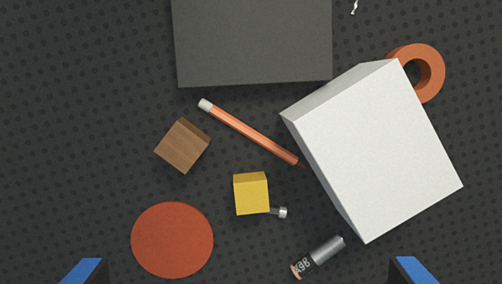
(1) How far should the hand move laterally to line up with the coaster near (171, 239)? Use centimeters.
Solution: left by 8.6
(2) Which way should the end effector shift to line up with the box near (372, 147), left or right?
Solution: right
(3) Please give the horizontal and the vertical move that line up the jaws with the pencil near (250, 133). Use centimeters.
Solution: right by 0.1 and up by 0.6
(4) whats the distance to the box near (251, 41) from the gripper fingers
Use centimeters.
Solution: 24.3
(5) Relative to where the hand is now, is the bolt near (278, 212) left or right?
Solution: right
(6) Tell me whether the battery near (318, 255) is left or right of the end effector.
Solution: right
(7) What about the block near (251, 193), within 8.7 centimetres of the jaw tips?
Solution: no
(8) how much further forward from fingertips to the bolt near (278, 212)
Use centimeters.
Solution: 23.1
